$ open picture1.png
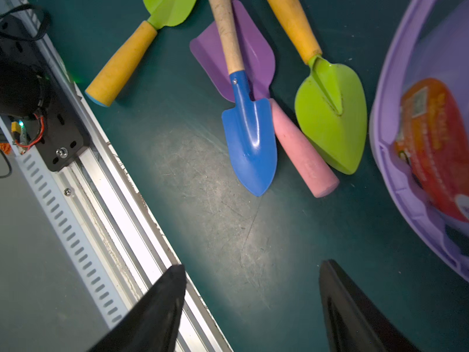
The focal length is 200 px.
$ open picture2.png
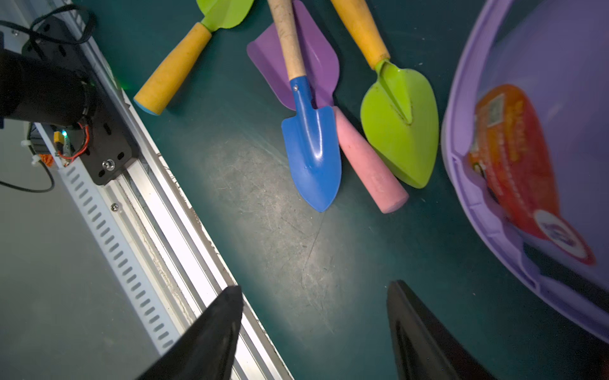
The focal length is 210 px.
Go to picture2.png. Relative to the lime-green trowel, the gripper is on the left.
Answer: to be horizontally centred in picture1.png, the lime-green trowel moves left.
